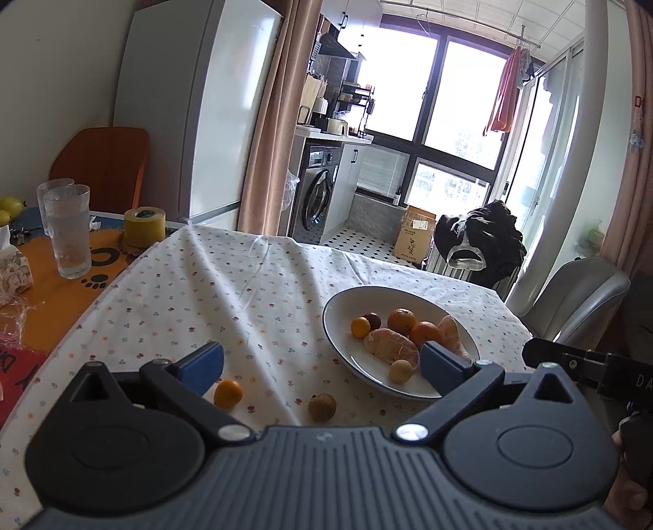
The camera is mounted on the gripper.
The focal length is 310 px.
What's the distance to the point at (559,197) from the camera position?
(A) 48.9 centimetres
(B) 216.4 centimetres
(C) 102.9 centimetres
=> (C)
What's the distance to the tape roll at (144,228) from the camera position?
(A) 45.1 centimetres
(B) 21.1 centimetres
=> (A)
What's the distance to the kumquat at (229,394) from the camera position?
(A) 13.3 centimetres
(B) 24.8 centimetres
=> (B)
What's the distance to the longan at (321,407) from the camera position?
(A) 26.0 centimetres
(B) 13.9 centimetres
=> (A)
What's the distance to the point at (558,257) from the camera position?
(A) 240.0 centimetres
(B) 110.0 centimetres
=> (B)
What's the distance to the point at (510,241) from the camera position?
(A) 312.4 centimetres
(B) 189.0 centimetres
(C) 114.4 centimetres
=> (C)
